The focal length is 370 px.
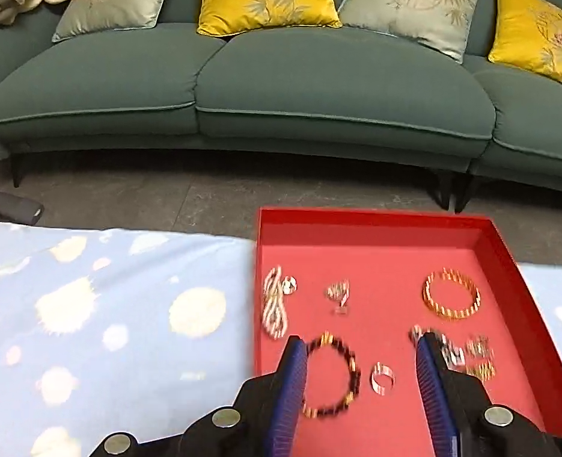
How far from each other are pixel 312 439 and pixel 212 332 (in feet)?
0.393

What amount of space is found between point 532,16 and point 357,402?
1335 mm

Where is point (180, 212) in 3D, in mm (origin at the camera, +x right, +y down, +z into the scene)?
(-276, -45, 995)

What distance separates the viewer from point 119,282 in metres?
0.334

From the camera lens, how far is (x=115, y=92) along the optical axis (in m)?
0.790

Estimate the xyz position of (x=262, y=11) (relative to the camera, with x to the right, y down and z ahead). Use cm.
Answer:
(-8.3, -62.4, 95.2)

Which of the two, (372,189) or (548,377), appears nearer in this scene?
(548,377)

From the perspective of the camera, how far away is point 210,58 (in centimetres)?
84.4

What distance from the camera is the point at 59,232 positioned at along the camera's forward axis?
378 mm

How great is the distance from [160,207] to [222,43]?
47.3cm

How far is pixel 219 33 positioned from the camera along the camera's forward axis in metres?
0.965

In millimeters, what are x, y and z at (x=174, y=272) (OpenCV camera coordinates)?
(-104, 40, 347)

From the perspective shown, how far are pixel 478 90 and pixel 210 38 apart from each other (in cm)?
73.3

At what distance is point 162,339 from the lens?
29.6 centimetres

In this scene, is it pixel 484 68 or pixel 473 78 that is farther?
pixel 484 68

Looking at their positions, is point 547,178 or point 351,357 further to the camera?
point 547,178

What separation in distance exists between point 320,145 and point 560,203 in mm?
971

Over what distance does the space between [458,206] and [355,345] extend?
0.882 metres

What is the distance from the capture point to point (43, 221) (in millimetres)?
964

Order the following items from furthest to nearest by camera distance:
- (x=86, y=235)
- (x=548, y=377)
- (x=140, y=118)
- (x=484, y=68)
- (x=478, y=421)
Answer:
(x=484, y=68) → (x=140, y=118) → (x=86, y=235) → (x=548, y=377) → (x=478, y=421)

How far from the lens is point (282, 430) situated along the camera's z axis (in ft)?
0.266

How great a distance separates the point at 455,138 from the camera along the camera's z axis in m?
0.788

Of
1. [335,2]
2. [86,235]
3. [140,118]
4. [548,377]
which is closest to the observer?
[548,377]
